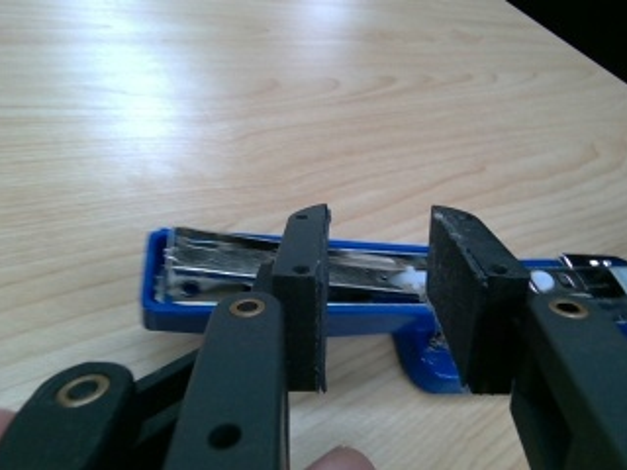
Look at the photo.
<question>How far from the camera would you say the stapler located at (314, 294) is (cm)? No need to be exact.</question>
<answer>approx. 8 cm</answer>
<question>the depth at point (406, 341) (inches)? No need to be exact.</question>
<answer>approx. 6 in</answer>
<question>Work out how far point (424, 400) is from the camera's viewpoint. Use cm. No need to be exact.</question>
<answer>approx. 14 cm</answer>
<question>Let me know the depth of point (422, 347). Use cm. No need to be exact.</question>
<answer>approx. 14 cm</answer>
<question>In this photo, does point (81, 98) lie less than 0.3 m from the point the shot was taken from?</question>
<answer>yes</answer>
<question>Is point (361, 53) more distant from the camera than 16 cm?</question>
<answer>yes</answer>
